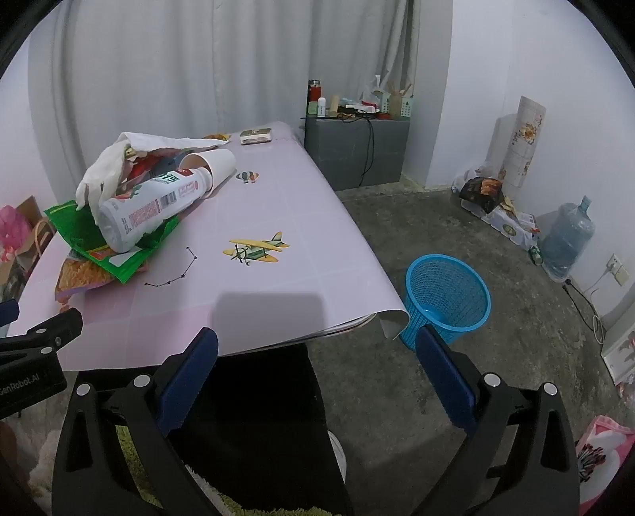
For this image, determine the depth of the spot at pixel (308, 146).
About 1.156 meters from the camera.
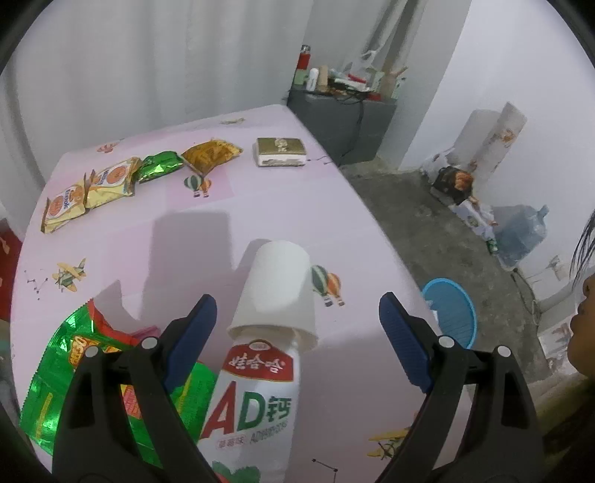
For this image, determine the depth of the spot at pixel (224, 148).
About 0.305 meters from the camera.
